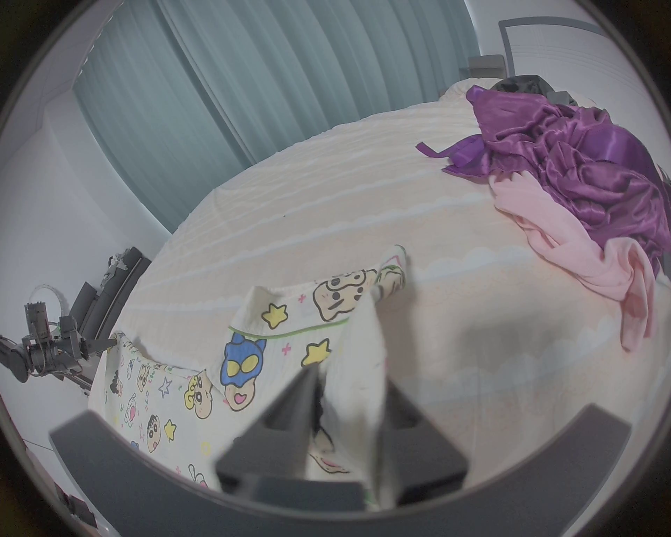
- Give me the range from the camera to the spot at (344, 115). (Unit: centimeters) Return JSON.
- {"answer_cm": 91.8}
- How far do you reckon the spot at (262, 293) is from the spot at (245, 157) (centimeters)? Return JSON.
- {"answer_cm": 144.5}
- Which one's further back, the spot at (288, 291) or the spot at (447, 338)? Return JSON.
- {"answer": "spot at (288, 291)"}
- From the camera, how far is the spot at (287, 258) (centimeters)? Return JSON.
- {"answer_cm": 19.0}
